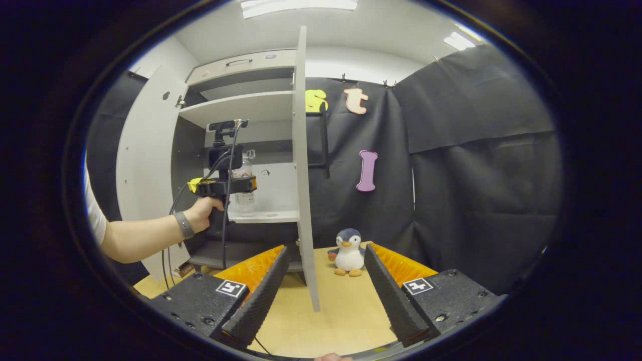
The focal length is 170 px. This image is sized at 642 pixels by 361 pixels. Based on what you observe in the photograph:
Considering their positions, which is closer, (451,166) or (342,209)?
(451,166)

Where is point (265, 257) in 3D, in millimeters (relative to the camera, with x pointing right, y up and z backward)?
(-48, -70, -116)

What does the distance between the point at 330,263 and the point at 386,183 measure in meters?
0.70

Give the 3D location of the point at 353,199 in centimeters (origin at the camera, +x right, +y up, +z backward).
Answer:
(20.8, -11.1, -104.0)

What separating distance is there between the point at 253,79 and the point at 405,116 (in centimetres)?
104.7

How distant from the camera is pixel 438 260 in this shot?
80.4 centimetres

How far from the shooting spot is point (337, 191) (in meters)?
1.02

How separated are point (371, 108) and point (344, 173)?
602 mm

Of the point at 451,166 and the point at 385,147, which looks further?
the point at 385,147

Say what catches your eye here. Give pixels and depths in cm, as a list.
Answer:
- shelf [266,215]: 49.9 cm
- cabinet [261,106]: 49.8 cm
- wooden table [341,306]: 43.9 cm

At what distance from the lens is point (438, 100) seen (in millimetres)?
665

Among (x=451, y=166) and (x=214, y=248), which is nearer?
(x=214, y=248)

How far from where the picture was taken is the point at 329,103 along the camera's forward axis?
1.01 m

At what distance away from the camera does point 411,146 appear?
1015 mm

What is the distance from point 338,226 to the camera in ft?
3.42

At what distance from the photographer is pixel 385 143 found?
1.04 meters

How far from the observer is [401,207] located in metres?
1.07

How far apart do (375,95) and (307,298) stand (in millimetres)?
1486
